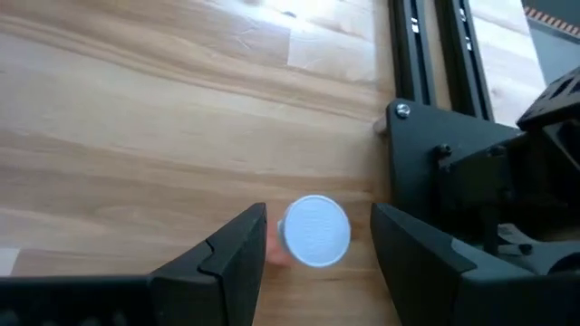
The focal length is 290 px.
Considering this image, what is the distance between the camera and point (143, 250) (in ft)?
0.472

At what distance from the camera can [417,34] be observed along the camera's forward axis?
24.0 centimetres

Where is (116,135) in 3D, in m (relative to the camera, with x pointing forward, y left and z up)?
(0.157, 0.097, 0.015)

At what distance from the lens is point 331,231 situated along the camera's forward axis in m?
0.111

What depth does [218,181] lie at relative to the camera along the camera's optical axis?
0.167 meters

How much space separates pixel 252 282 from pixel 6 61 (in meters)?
0.176

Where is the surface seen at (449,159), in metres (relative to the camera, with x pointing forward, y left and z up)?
(0.186, -0.097, 0.002)

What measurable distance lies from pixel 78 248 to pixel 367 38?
0.244m

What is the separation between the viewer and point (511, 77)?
11.38 inches

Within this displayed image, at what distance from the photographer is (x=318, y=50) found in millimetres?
224

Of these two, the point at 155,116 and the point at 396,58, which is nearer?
the point at 155,116

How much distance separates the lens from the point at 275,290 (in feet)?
0.520

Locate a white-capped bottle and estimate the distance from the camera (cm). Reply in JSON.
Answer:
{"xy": [315, 232], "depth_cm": 10.9}

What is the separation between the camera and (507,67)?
293mm

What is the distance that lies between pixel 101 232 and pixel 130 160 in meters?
0.038

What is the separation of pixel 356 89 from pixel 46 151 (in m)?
0.195

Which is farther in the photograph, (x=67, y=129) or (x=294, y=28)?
(x=294, y=28)
